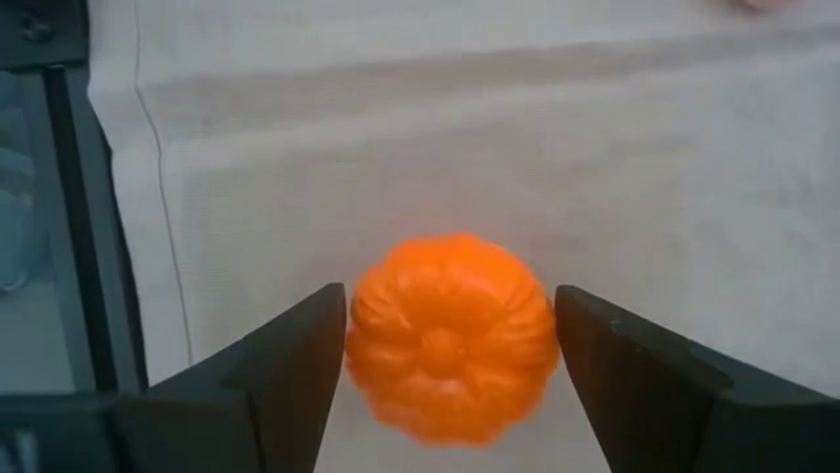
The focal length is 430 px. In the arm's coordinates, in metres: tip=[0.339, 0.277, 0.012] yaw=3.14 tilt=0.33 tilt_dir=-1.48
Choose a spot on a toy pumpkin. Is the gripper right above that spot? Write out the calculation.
Toy pumpkin: pixel (446, 334)
Where the gripper would land: (459, 306)
Offset right in the image ≈ -0.003 m
Offset up in the image ≈ -0.004 m
Image right, in the arm's axes = (cos(yaw), sin(yaw)) = (cos(3.14), sin(3.14)) = (-1.000, 0.002)
Image up, in the arm's axes = (-sin(yaw), cos(yaw)) = (-0.002, -1.000)
Move = offset right · image right + offset up · image up = -0.003 · (-1.000, 0.002) + (-0.004) · (-0.002, -1.000) = (0.003, 0.004) m
Goal = tip + move = (0.339, 0.277) + (0.003, 0.004) = (0.342, 0.281) m
Length of the move = √(0.003² + 0.004²) = 0.005 m
Lined up (within 0.02 m)? 0.005 < 0.02, so yes
